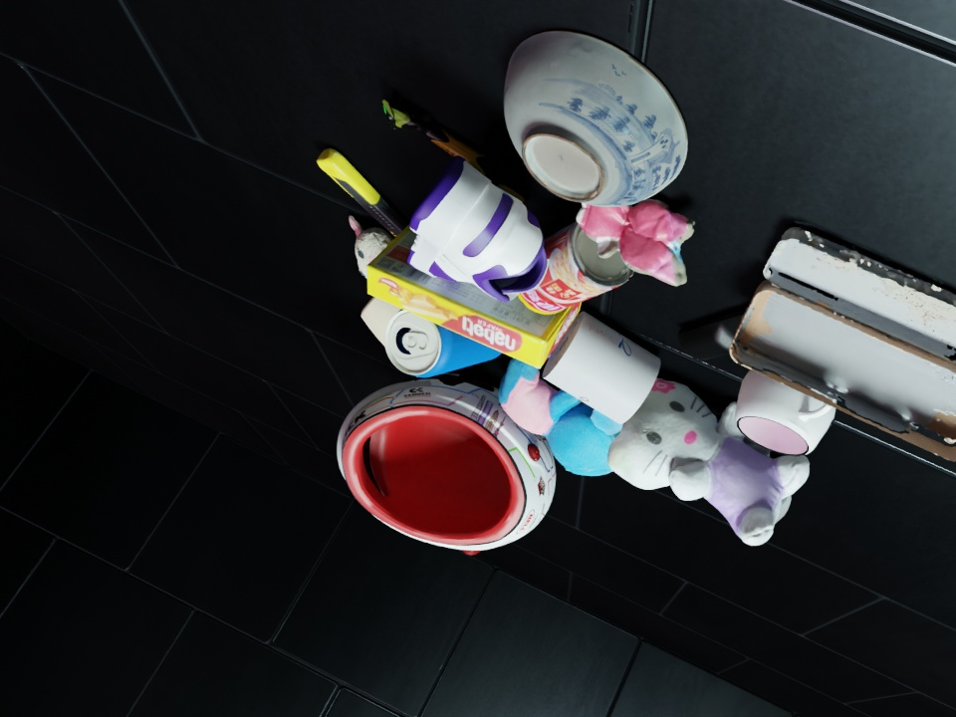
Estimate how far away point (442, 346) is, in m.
0.96
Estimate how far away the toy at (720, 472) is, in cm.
99.3
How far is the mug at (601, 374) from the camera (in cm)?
99.2
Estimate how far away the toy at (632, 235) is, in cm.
74.7
